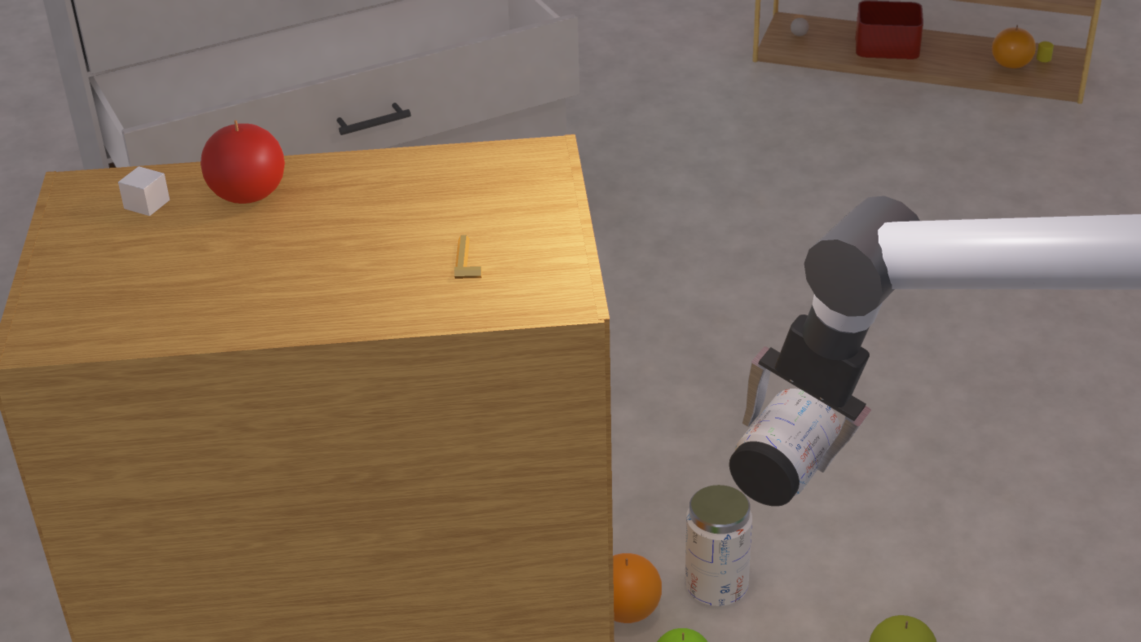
Between the jar seen at <783, 447> and the hex key seen at <463, 261>, the one closer to the camera is the hex key.
The surface at <559, 276> is at a depth of 1.39 m.
The estimated depth of the cube seen at <143, 191> from the camera is 1.47 m.
Straight-line distance, the jar seen at <783, 447> to the surface at <1028, 43>: 1.58 m.
In camera coordinates, the surface at <989, 569> has a depth of 2.02 m.
